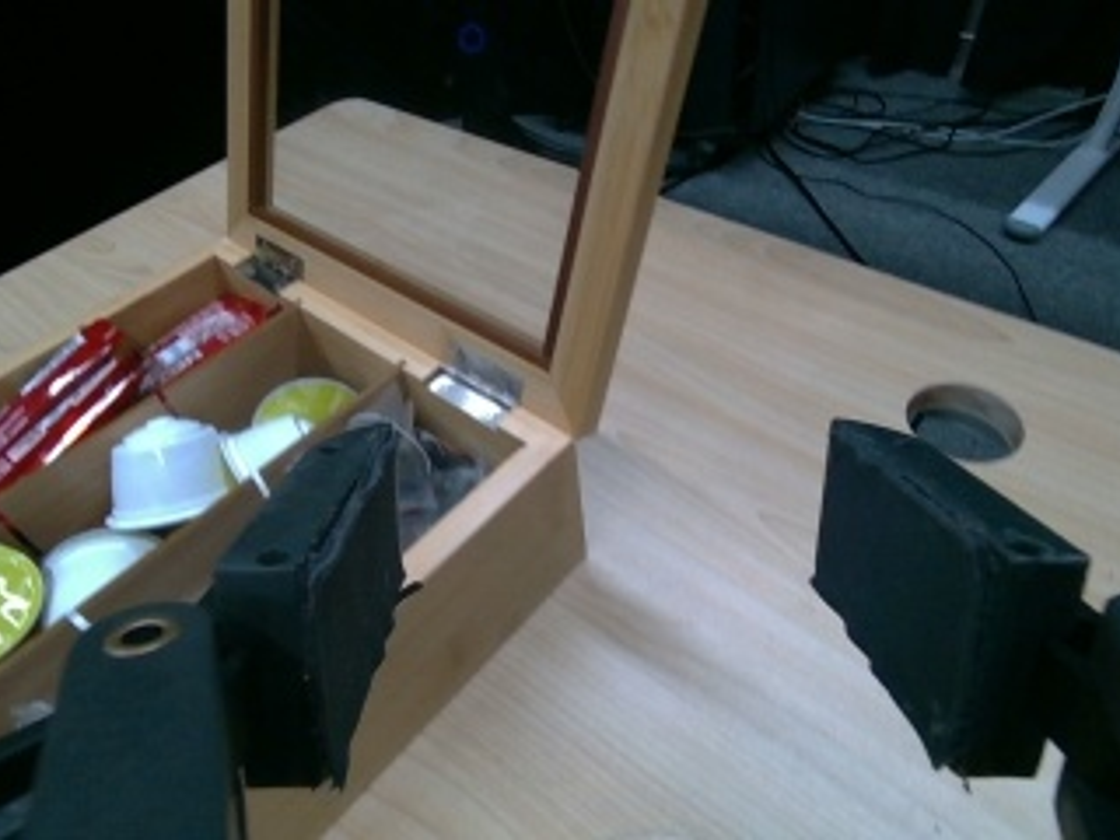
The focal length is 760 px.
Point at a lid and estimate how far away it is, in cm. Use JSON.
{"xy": [341, 183], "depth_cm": 39.2}
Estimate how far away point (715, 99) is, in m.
1.598
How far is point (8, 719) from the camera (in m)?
0.228
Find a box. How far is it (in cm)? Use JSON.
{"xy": [386, 320], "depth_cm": 31.3}
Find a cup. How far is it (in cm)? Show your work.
Pixel: (169, 477)
Edge pixels: (113, 474), (225, 474)
Size in the image = 225 - 113 = 112 px
Real size ≈ 3.9 cm
Distance = focal length * real size / size in the image = 760 * 3.9 / 112 = 26.5 cm
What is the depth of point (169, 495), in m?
0.275
